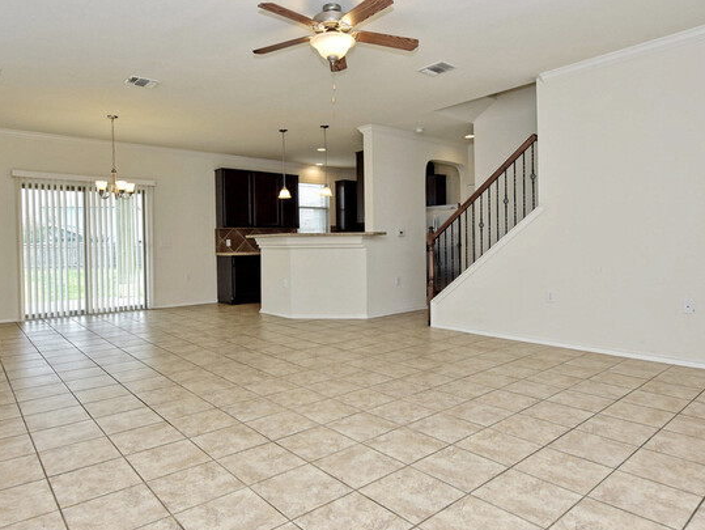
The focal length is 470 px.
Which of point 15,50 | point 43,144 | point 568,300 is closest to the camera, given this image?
point 15,50

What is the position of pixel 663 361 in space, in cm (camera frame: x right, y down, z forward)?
(268, 83, 419)

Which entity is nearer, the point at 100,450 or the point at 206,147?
the point at 100,450

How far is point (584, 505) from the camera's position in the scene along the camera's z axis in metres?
2.02

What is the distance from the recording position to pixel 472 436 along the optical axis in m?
2.69

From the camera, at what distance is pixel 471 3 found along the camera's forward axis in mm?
3252

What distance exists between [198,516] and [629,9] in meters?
4.19

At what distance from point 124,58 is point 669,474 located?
15.7ft

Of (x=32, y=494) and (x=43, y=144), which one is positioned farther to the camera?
(x=43, y=144)

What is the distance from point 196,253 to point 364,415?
6222 mm

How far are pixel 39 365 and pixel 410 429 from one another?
11.6ft

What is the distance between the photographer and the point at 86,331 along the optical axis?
587cm

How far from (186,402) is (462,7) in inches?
133

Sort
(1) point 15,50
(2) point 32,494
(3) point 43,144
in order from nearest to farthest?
(2) point 32,494 → (1) point 15,50 → (3) point 43,144

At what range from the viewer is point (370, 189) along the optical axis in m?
6.77

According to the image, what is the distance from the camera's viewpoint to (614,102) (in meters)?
4.35

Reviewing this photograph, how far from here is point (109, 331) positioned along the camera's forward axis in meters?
5.86

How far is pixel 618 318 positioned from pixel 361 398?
8.72ft

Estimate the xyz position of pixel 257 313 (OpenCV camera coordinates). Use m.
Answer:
(-1.50, 0.75, 7.34)

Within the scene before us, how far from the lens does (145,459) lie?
241 centimetres

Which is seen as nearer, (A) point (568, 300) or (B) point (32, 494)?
(B) point (32, 494)

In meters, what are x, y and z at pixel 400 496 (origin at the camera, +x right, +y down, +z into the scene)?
(0.21, 1.00, 2.08)

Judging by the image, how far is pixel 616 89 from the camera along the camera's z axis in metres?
4.32
